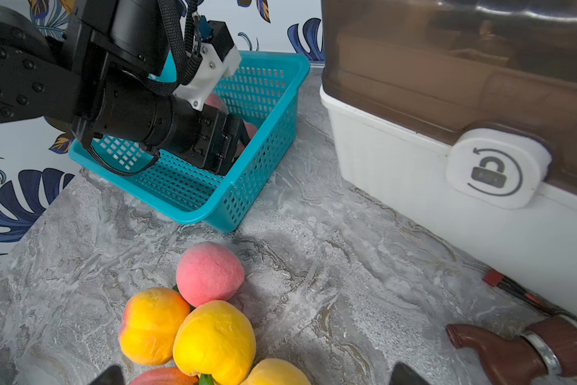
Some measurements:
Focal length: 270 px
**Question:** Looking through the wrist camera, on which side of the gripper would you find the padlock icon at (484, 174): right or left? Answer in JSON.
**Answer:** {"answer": "right"}

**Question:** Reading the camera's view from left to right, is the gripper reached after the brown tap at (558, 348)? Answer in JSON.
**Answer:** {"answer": "no"}

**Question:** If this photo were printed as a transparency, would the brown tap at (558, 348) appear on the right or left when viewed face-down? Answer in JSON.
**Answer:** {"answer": "left"}

